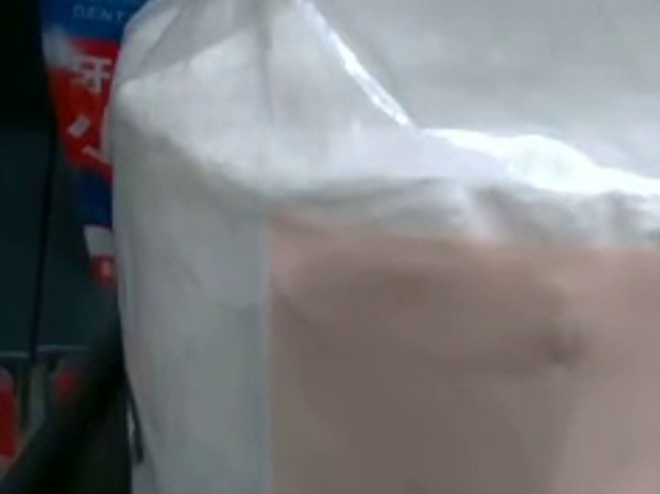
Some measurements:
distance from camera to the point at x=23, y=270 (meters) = 0.417
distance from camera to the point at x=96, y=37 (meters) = 0.307
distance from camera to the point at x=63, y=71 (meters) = 0.314
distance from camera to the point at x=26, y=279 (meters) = 0.415
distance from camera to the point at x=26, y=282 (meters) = 0.413
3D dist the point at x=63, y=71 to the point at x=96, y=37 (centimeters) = 1.7
